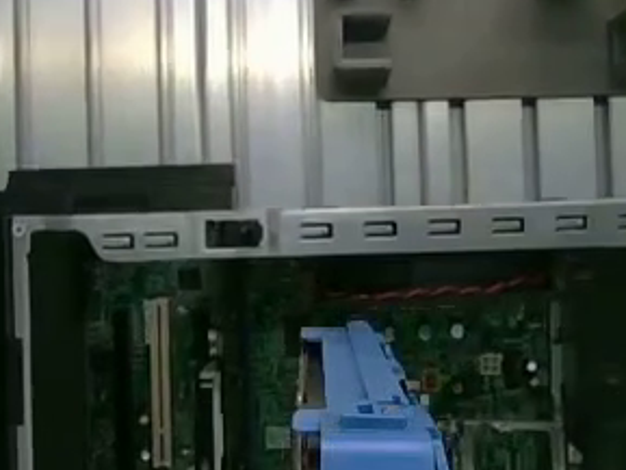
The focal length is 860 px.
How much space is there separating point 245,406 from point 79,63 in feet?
0.682

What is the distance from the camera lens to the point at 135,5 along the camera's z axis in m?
0.472

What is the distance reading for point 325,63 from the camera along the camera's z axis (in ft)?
1.526

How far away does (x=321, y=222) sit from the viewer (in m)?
0.296

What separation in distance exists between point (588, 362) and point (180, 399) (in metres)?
0.207

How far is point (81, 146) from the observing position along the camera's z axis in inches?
18.60

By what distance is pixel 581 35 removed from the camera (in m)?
0.462

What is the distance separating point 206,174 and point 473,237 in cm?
10.5

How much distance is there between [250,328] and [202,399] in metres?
0.044

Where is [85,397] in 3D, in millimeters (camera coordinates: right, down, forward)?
(-118, 85, 449)

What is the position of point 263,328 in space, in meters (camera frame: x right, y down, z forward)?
(-0.026, 0.049, 0.454)

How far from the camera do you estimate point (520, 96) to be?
0.465 metres

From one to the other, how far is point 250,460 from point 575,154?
0.240m

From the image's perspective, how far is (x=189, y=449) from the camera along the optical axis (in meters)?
0.452

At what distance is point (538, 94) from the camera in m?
0.464

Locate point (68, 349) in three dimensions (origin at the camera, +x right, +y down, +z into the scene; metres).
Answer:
(-0.110, 0.052, 0.388)

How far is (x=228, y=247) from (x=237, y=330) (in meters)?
0.163

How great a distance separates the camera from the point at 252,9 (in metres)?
0.471
